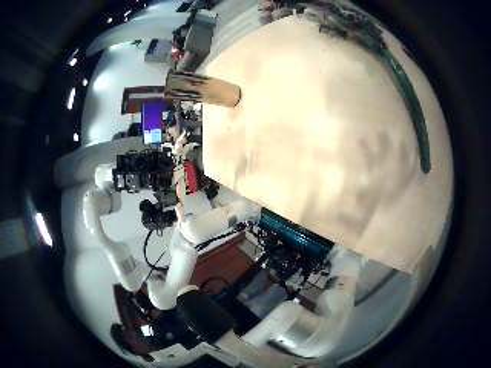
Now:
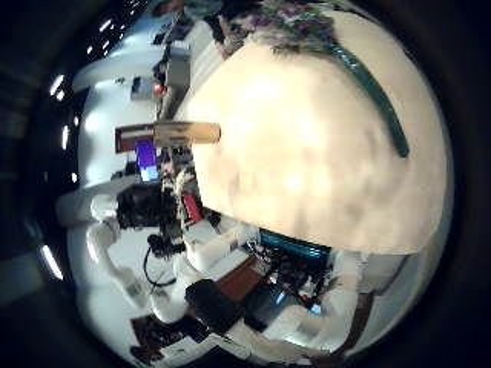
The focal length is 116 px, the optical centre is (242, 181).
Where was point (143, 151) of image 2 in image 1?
[149, 114]
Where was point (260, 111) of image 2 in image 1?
[292, 81]
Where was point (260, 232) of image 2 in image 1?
[261, 212]
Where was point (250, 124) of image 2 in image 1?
[278, 93]
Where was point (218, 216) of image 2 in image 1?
[216, 189]
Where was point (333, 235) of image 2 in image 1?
[340, 231]
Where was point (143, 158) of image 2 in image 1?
[149, 121]
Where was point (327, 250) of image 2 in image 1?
[328, 245]
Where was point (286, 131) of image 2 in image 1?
[319, 108]
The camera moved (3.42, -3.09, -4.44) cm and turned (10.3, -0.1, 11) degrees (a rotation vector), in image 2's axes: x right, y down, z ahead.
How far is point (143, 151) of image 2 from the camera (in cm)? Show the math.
Same point in image 1: (149, 114)
Lens distortion: too large to triangulate
Depth by eye ≈ 148.4 cm
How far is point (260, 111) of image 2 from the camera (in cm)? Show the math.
Same point in image 1: (292, 81)
Lens distortion: too large to triangulate
Depth by eye ≈ 34.6 cm
